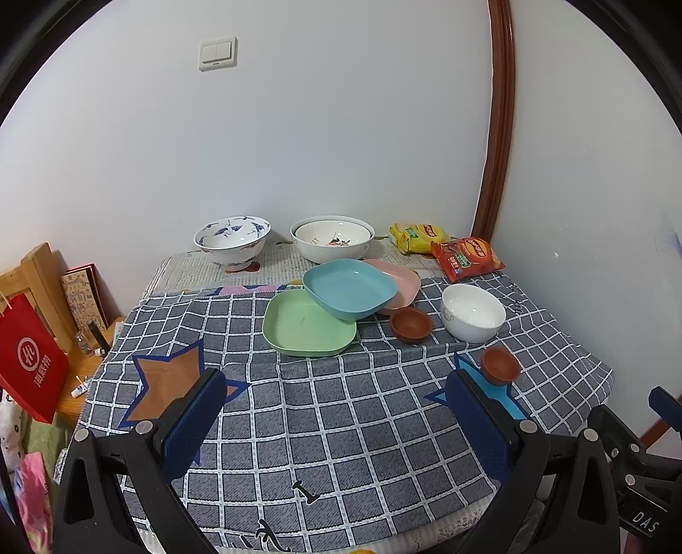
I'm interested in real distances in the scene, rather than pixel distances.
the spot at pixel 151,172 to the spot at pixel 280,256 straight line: 42.4 cm
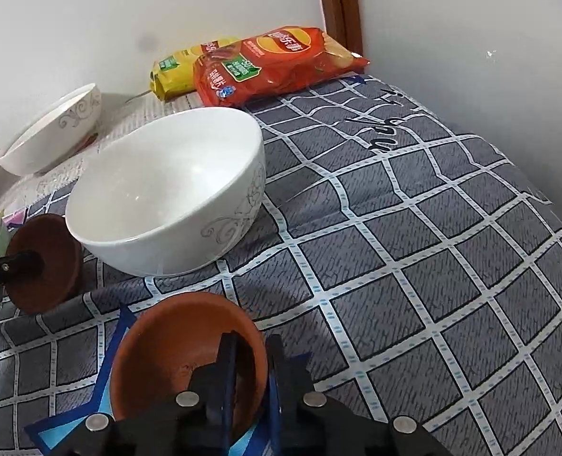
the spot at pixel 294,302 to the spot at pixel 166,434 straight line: 9.4 cm
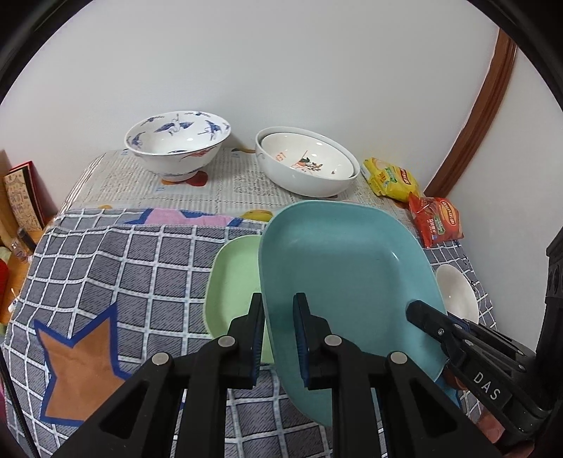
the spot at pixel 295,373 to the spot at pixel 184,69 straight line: 47.5 cm
